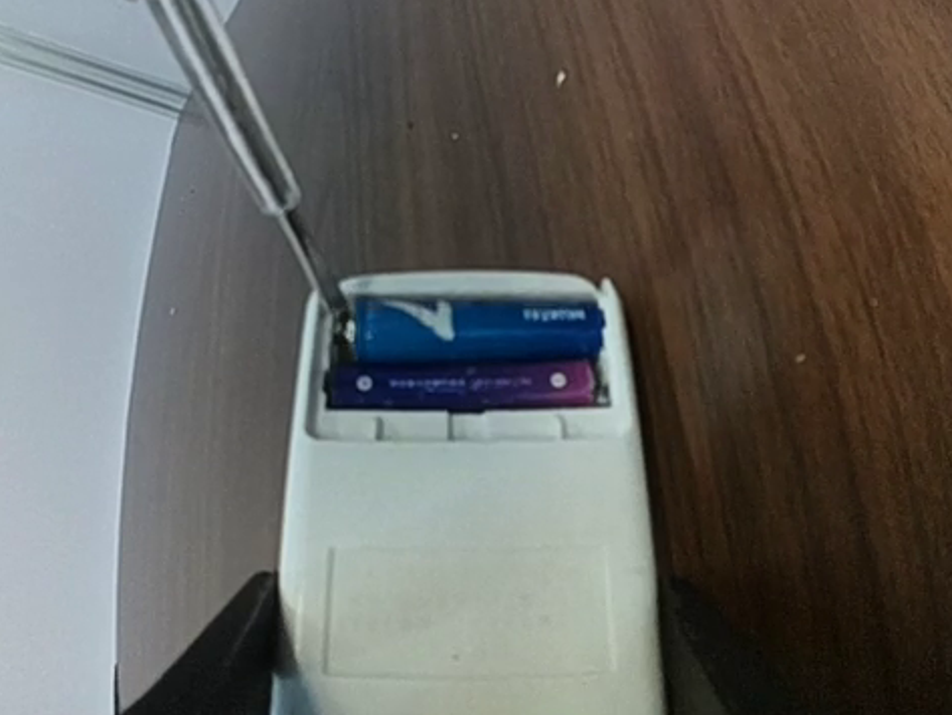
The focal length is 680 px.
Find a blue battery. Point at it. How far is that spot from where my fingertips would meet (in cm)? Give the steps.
Where the fingertips would meet: pixel (469, 613), depth ~ 9.3 cm
Blue battery: pixel (397, 331), depth ~ 11.0 cm
Ahead = object depth - fingertip depth = 11.0 - 9.3 = 1.7 cm
Right of the fingertips ~ -1.2 cm
Down from the fingertips ~ -4.2 cm
Straight-line distance = sqrt(ahead**2 + right**2 + down**2) = sqrt(1.7**2 + (-1.2)**2 + (-4.2)**2) = 4.7 cm
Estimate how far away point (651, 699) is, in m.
0.07
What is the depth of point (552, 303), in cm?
11.6
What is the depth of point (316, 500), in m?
0.09
